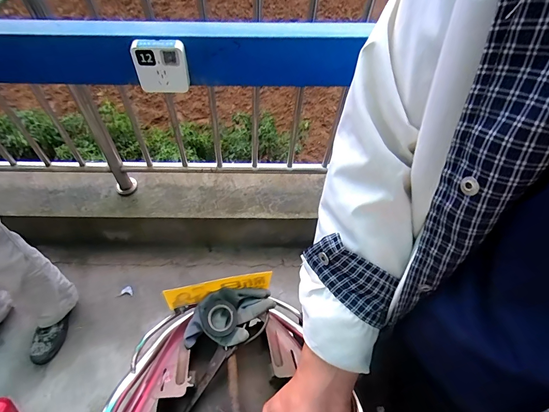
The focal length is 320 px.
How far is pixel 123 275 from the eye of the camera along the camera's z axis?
1179 mm

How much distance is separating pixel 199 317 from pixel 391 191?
45.2 centimetres

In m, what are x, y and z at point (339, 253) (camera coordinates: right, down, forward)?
(0.058, 0.044, 0.299)

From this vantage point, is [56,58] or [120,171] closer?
[56,58]

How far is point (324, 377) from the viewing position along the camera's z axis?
0.323 m

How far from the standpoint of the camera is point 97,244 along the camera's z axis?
1201 millimetres

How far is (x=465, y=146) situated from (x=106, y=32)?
0.555 m

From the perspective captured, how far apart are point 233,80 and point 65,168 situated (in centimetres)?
77.9

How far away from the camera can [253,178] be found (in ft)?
4.181

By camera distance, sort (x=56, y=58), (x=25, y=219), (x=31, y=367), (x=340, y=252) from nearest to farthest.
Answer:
(x=340, y=252) < (x=56, y=58) < (x=31, y=367) < (x=25, y=219)

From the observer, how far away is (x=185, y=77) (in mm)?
568

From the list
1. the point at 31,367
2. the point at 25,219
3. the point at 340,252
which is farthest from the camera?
the point at 25,219

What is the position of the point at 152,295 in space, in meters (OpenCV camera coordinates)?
(-0.455, 0.332, 1.155)

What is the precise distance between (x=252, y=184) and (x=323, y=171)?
0.282 m

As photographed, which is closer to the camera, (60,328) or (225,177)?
(60,328)

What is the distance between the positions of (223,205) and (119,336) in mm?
576

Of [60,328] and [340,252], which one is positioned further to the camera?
[60,328]

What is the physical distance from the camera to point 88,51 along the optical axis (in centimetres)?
51.7

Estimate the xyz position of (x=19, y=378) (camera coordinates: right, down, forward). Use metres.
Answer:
(-0.765, 0.516, 0.898)

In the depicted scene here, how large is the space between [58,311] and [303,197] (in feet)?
2.987

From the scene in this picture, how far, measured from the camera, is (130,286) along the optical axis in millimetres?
1148

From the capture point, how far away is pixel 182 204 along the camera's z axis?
1168mm

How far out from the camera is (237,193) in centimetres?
125.0
